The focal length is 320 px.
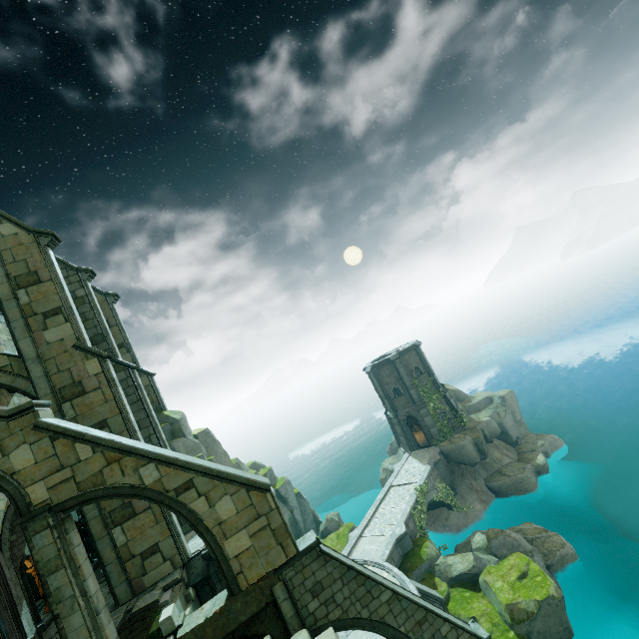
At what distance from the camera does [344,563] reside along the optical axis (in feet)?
34.4

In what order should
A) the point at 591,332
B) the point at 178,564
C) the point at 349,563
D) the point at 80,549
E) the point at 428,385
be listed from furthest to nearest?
1. the point at 591,332
2. the point at 428,385
3. the point at 178,564
4. the point at 349,563
5. the point at 80,549

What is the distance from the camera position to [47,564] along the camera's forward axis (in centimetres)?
859

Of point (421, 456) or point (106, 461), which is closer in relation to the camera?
point (106, 461)

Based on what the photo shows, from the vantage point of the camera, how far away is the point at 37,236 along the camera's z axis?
571 inches

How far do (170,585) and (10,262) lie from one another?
14.9 metres

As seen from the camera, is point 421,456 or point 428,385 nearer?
point 421,456

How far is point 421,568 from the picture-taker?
1988 centimetres

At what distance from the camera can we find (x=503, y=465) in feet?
98.1

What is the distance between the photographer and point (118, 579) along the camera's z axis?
12.2 meters

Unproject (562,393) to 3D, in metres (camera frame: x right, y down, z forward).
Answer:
(42.99, 13.15, 56.50)

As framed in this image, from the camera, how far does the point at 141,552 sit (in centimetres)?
1259

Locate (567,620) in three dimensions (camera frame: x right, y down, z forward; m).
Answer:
(12.01, 14.57, 15.47)

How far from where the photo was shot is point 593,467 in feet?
104

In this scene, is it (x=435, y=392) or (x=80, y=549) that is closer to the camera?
(x=80, y=549)

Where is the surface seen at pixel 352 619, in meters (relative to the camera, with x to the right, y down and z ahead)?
(1.07, 9.62, 10.24)

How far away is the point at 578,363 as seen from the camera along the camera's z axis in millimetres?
62219

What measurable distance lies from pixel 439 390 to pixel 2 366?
3352 centimetres

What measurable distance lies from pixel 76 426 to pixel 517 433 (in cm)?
3798

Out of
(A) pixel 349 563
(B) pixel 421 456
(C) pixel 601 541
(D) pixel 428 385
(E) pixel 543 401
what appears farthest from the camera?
(E) pixel 543 401

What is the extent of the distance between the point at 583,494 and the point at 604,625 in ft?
49.2

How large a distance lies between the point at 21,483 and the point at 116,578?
243 inches

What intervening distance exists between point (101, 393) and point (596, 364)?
2971 inches
